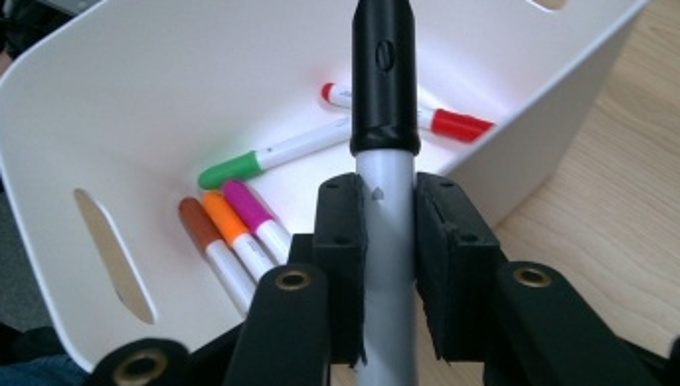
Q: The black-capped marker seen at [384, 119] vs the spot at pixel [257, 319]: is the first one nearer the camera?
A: No
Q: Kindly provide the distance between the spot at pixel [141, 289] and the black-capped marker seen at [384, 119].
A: 15.9cm
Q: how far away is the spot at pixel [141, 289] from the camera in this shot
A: 20.4cm
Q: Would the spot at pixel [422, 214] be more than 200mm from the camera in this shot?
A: No
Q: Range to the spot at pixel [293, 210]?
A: 29.4cm
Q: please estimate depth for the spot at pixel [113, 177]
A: 25.0cm
